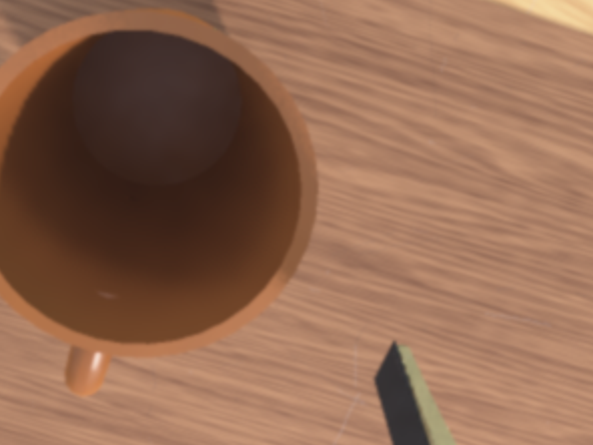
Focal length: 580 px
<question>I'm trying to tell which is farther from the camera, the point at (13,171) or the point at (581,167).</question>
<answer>The point at (581,167)</answer>
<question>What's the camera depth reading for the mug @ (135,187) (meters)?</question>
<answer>Approximately 0.200 meters</answer>
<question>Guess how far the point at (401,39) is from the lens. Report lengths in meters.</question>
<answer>Approximately 0.210 meters</answer>
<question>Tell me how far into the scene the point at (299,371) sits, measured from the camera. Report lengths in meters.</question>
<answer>Approximately 0.251 meters</answer>
